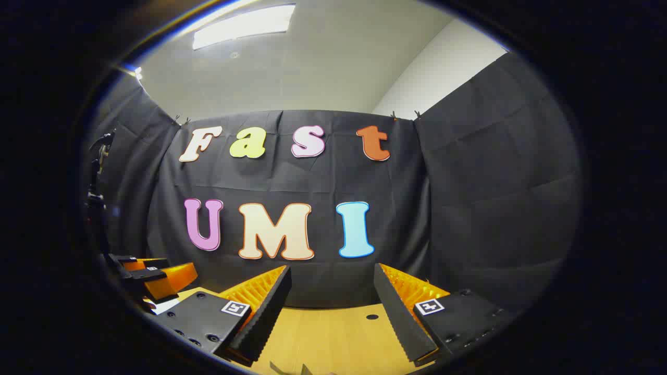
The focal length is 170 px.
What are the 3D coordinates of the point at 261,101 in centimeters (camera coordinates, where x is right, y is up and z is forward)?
(-113.0, 159.5, 205.2)

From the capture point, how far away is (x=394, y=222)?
0.810 meters

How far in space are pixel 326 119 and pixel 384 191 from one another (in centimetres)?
63.7

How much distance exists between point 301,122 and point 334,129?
21.9 cm

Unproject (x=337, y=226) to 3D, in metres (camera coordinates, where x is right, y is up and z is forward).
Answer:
(0.019, -0.188, 0.780)

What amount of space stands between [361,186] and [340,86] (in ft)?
6.241

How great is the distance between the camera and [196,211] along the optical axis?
26.11 inches

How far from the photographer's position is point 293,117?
0.966 m

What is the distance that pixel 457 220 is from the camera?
666 mm

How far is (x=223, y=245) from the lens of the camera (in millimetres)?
648

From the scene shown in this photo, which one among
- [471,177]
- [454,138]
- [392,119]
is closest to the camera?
[471,177]

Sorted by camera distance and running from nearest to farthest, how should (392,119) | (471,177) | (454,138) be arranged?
(471,177) < (454,138) < (392,119)

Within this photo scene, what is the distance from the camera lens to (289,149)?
881 mm

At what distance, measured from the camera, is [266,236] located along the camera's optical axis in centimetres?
70.5

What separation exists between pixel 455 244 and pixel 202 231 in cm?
130.1

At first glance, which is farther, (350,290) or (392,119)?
(392,119)

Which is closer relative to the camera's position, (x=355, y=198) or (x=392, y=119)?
(x=355, y=198)

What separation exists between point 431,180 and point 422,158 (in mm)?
191

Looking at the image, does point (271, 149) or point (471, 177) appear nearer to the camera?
point (471, 177)

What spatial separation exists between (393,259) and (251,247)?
0.702 metres

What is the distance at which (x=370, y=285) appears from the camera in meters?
0.701

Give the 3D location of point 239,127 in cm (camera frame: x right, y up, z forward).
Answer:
(-62.0, 47.9, 88.9)

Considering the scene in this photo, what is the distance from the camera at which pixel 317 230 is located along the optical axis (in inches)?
29.91
